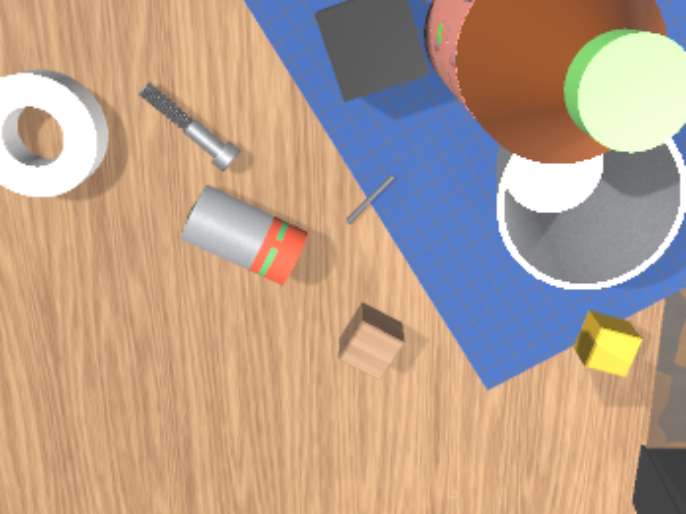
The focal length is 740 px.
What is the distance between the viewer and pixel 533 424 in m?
0.470

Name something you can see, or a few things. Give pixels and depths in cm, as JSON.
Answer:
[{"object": "battery", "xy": [243, 235], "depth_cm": 39.3}, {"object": "block", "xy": [371, 42], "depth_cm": 34.3}, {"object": "bolt", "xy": [192, 128], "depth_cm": 39.3}, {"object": "cup", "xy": [590, 213], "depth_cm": 39.8}, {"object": "cube", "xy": [371, 341], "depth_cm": 41.9}, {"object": "bottle", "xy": [537, 48], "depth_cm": 21.0}]

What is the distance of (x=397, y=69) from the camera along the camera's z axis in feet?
1.141

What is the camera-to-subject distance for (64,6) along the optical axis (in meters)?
0.383

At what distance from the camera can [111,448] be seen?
480mm

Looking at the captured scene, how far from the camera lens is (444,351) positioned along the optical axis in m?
0.452

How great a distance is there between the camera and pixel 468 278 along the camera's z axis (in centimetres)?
43.3

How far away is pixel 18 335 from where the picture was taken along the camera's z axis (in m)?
0.453

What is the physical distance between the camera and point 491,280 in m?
0.433
